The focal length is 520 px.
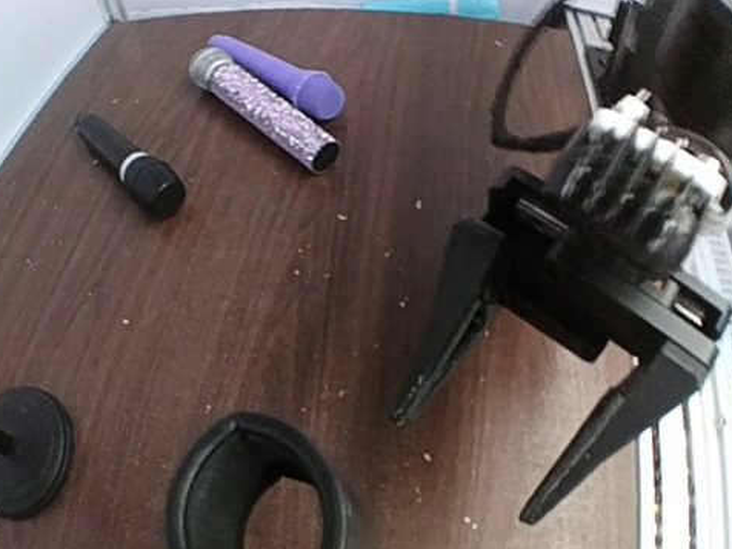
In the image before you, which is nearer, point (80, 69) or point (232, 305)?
point (232, 305)

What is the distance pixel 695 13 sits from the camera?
0.452 feet

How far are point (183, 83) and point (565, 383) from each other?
0.540m

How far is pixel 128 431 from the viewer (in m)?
0.349

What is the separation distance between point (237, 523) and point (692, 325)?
0.162m

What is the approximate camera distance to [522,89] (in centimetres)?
55.5

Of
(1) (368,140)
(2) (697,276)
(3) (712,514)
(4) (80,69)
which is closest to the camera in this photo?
(3) (712,514)

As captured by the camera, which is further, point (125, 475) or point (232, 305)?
point (232, 305)

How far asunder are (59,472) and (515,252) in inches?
13.71

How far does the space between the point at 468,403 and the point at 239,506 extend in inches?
9.90

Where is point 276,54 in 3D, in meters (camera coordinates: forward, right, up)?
(0.609, -0.114, 0.277)

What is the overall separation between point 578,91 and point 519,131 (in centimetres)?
12.2

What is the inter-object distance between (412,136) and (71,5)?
0.595 m

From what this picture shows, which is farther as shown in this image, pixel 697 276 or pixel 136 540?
pixel 697 276

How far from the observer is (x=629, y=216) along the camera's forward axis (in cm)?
10.3

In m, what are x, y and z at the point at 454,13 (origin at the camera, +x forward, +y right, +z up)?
(0.684, 0.124, 0.382)

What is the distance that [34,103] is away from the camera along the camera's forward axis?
61.4 centimetres

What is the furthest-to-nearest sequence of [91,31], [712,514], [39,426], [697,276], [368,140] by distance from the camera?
[91,31] > [368,140] > [697,276] > [39,426] > [712,514]

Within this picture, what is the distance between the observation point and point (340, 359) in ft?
1.236

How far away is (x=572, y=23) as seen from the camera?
0.651 metres

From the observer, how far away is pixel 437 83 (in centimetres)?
56.1

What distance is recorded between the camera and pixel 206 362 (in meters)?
0.379

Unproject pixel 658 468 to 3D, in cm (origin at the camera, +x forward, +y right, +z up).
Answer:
(31.6, 21.3, -13.7)
